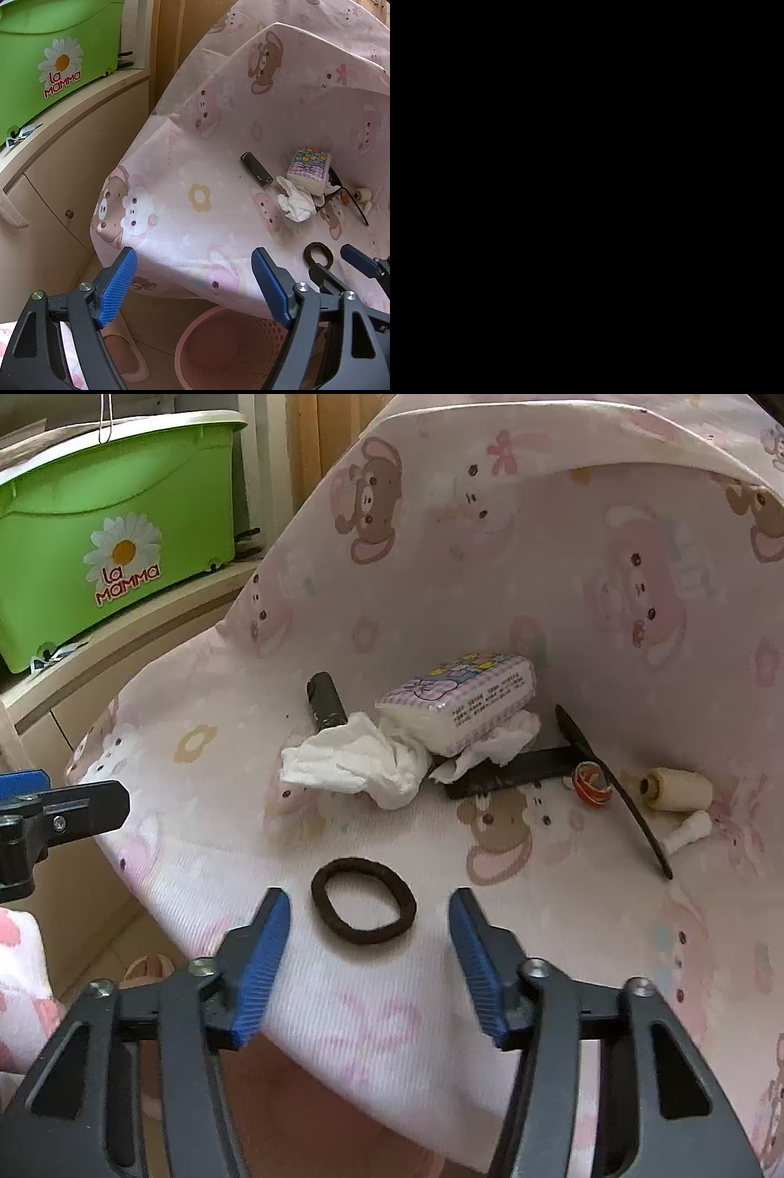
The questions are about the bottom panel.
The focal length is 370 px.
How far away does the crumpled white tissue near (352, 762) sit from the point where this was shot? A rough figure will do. About 16 cm
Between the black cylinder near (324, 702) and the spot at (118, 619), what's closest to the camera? The black cylinder near (324, 702)
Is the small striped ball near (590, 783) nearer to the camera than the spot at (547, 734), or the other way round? The small striped ball near (590, 783)
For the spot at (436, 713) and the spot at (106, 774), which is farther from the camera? The spot at (106, 774)
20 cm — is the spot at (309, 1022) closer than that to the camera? Yep
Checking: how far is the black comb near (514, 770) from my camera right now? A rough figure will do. About 18 cm
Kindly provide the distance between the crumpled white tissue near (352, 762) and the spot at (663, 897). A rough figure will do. About 16 cm
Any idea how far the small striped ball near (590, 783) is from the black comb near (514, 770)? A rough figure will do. About 4 cm
